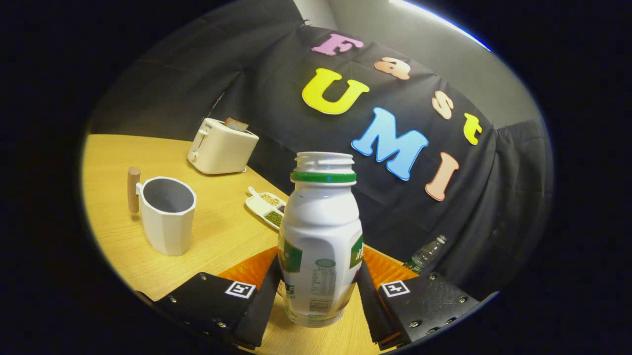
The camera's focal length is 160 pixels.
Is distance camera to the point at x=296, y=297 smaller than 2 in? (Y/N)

N.

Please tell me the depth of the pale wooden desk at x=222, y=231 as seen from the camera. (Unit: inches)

Maybe 10.0 in.

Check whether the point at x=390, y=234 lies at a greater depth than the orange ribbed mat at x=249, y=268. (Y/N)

Y.

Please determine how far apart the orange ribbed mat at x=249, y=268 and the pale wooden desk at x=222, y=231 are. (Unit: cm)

Somewhere around 21.1 cm.

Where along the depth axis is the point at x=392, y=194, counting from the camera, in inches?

That's 27.9 in.

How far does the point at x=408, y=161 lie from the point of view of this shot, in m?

Roughly 0.680 m from the viewpoint.

